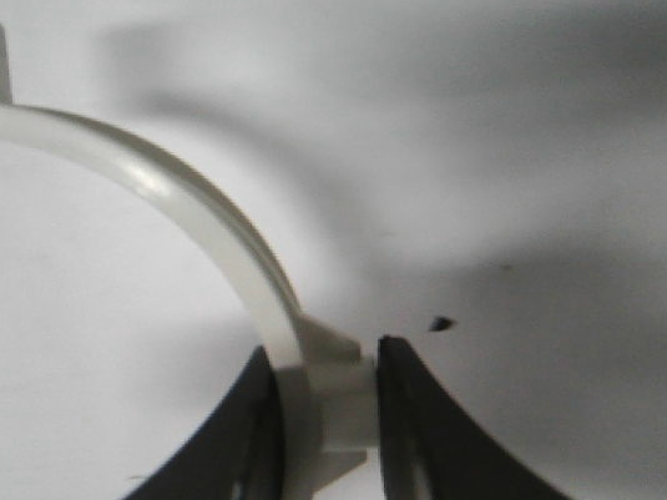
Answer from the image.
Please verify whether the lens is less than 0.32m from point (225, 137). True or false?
true
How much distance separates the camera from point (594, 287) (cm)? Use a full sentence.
In this image, the depth of point (594, 287) is roughly 15.5cm.
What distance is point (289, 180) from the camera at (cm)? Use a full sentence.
The z-distance from the camera to point (289, 180) is 15.4cm.
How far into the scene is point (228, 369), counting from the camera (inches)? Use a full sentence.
In camera coordinates, point (228, 369) has a depth of 6.6in.
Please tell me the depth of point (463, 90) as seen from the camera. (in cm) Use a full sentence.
The camera sees point (463, 90) at a depth of 14.7cm.
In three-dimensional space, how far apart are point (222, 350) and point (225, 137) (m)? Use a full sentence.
The actual distance between point (222, 350) and point (225, 137) is close to 0.057m.
